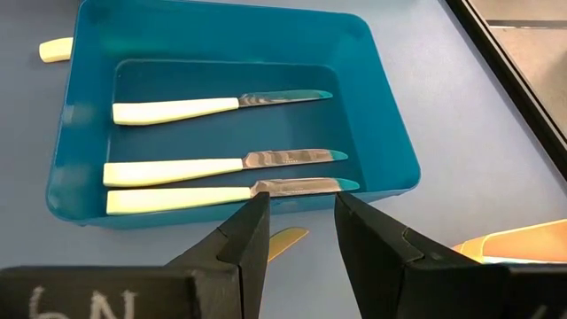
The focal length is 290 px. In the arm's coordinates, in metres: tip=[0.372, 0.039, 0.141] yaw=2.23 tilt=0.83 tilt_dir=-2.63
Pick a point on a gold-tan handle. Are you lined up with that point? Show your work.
Gold-tan handle: at (285, 238)
Where the gripper would land, going straight down: (267, 257)
Offset right in the picture ~ 0.014 m
Offset up in the picture ~ 0.015 m
Picture right, in the arm's axes = (cos(yaw), sin(yaw)) = (cos(2.23), sin(2.23)) = (-0.612, 0.790)
Picture up, in the arm's axes = (-sin(yaw), cos(yaw)) = (-0.790, -0.612)
Move = offset right * picture right + offset up * picture up = 0.014 * (-0.612, 0.790) + 0.015 * (-0.790, -0.612) = (-0.020, 0.002) m
New position = tip + move = (0.372, 0.039) + (-0.020, 0.002) = (0.352, 0.041) m
Distance to move = sqrt((-0.020)**2 + 0.002**2) = 0.02010 m
Lined up (within 0.02 m)? 0.02010 >= 0.02, so no
